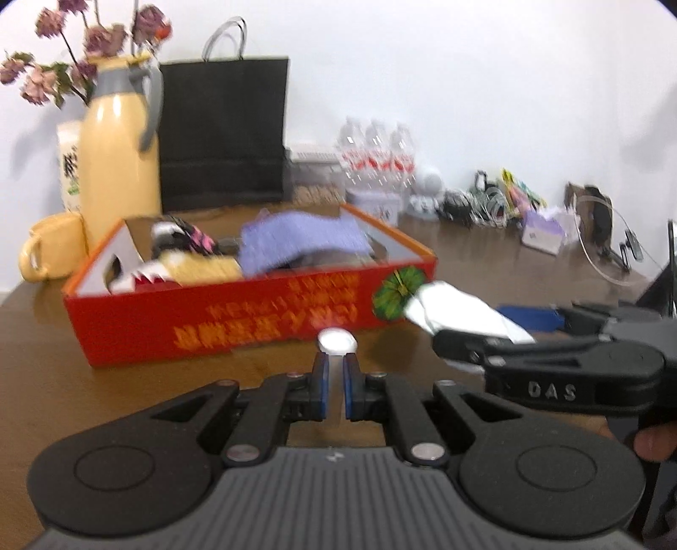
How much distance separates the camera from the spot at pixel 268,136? Roughly 524 millimeters
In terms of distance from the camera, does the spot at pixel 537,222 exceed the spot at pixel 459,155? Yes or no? No
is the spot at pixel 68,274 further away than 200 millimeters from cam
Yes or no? Yes
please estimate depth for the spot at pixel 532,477 Roughly 44 millimeters
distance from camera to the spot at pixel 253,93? Roughly 483 millimeters
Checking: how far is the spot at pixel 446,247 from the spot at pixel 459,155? Roughly 387 millimeters
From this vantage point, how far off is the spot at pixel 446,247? Roughly 562 millimeters
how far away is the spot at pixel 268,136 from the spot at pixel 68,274 Roughly 415 millimeters
